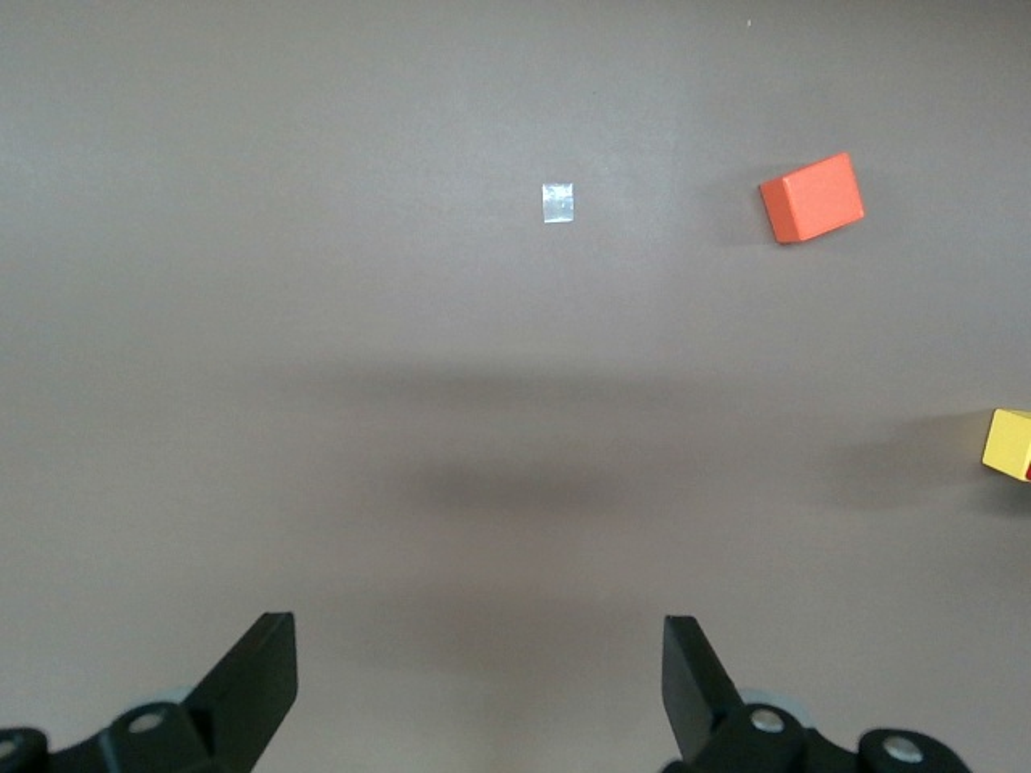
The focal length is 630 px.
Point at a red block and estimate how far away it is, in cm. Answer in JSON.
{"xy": [814, 200], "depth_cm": 45.4}
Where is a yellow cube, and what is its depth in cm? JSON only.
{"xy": [1007, 451], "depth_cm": 51.5}
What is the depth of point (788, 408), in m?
0.532
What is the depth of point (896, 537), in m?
0.554
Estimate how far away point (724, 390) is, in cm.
53.0
